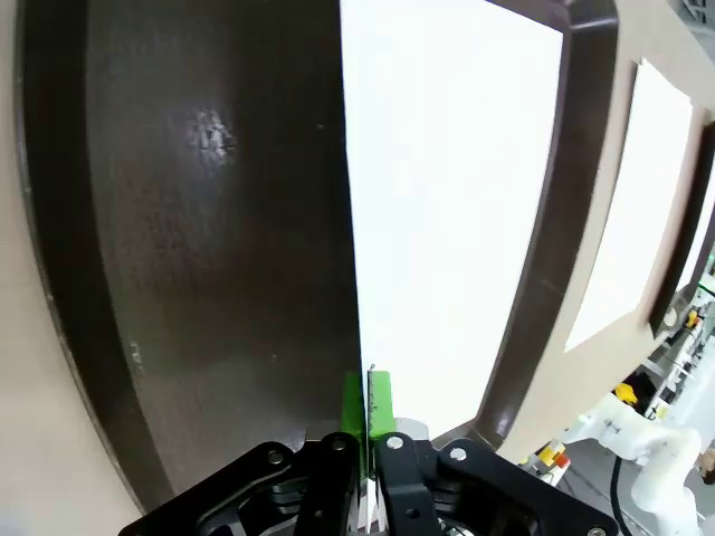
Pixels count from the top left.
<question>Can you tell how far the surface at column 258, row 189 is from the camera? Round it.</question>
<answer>6 in</answer>
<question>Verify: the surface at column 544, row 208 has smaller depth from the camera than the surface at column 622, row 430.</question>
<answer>yes</answer>
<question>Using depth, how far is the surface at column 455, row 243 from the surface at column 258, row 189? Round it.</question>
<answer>4 in</answer>
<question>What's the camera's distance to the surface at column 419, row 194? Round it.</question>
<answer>7 in</answer>
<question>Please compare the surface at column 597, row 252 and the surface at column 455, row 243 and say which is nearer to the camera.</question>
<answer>the surface at column 455, row 243</answer>
